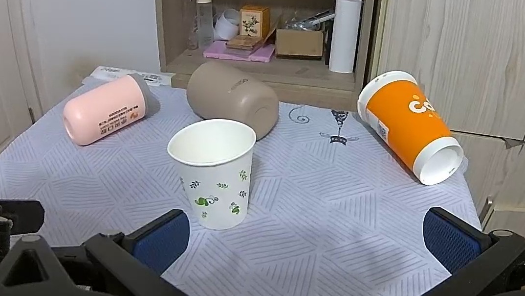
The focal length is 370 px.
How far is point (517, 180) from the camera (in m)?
0.807
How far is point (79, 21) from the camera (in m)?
1.157
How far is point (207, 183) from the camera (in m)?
0.279
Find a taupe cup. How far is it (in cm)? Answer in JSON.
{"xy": [234, 101], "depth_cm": 39.7}
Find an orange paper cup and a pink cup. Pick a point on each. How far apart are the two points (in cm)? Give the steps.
Orange paper cup: at (410, 126), depth ≈ 39.1 cm
Pink cup: at (107, 116), depth ≈ 39.2 cm
Offset across the image ≈ 35.4 cm
Depth offset = 39.2 - 39.1 = 0.1 cm
Straight-line distance = sqrt(offset across the image^2 + depth offset^2) = sqrt(35.4^2 + 0.1^2) = 35.4 cm
